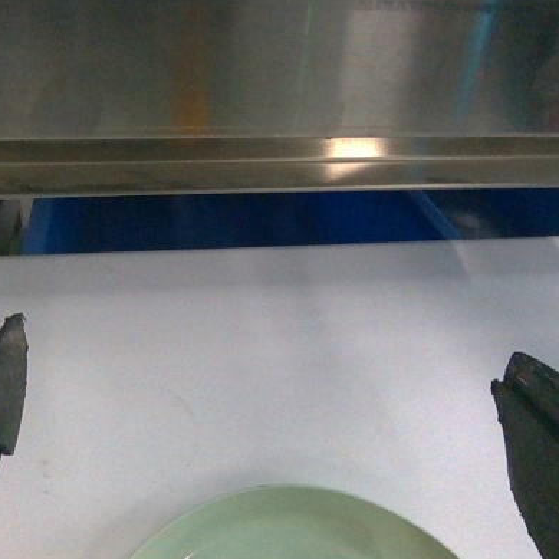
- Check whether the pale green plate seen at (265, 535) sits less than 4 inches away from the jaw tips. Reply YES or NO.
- NO
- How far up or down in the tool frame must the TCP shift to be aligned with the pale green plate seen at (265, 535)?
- 6.3 inches down
